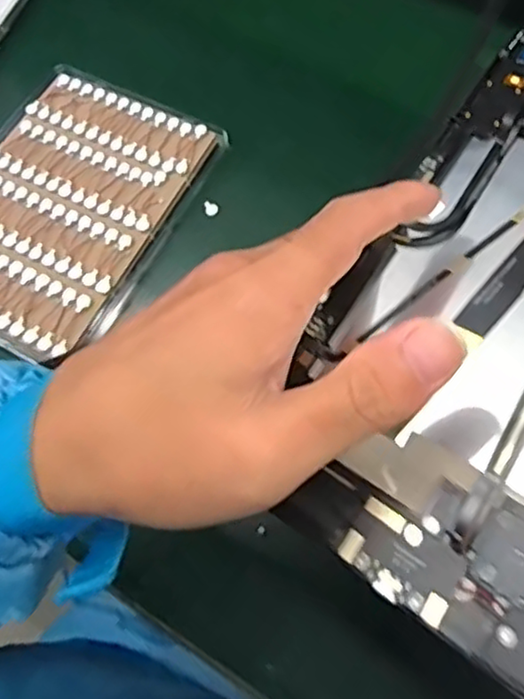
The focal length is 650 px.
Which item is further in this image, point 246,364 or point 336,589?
point 336,589

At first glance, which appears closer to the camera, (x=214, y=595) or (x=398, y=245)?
(x=398, y=245)

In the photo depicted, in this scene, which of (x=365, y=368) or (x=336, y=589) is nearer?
(x=365, y=368)

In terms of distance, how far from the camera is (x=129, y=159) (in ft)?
1.623

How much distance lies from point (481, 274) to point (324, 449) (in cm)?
10.3

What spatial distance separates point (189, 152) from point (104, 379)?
323mm

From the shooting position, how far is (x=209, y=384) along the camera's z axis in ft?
0.625

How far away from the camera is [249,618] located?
1.360ft

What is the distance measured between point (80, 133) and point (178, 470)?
1.313 feet

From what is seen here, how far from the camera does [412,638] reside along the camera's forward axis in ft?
1.308

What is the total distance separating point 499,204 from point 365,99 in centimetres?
35.8

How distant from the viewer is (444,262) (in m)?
0.251

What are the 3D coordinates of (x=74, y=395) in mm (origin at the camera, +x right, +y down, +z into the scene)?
(-55, 11, 210)

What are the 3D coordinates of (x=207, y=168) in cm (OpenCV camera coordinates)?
(-4.2, -14.2, 49.3)

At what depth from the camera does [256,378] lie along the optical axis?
19.1cm

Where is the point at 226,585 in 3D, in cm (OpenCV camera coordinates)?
(-1.7, 13.0, 41.7)

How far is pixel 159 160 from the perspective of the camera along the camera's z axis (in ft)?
1.607

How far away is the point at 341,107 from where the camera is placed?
1.838 ft

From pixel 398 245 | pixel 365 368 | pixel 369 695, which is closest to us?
pixel 365 368

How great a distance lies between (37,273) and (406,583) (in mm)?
358

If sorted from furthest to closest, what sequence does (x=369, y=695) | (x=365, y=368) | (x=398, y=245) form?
(x=369, y=695) > (x=398, y=245) > (x=365, y=368)

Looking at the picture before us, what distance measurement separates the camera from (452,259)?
0.250m

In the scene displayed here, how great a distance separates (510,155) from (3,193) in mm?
391
